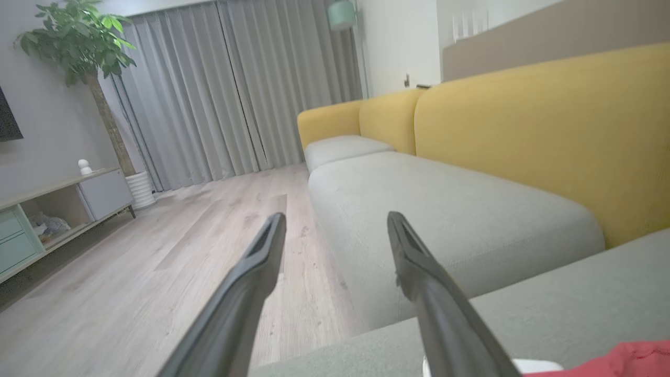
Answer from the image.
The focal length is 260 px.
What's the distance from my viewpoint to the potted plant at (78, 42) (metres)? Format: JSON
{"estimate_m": 2.02}

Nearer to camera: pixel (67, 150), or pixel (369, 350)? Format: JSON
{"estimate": "pixel (369, 350)"}

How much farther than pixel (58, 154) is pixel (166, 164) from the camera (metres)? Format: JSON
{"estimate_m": 1.19}

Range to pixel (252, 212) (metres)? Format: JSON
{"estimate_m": 1.95}

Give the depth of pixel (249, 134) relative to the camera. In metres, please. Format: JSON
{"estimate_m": 3.30}

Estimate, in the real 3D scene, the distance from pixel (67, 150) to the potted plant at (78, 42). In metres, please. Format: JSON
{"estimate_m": 0.92}

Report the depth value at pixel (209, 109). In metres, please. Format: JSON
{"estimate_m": 3.13}

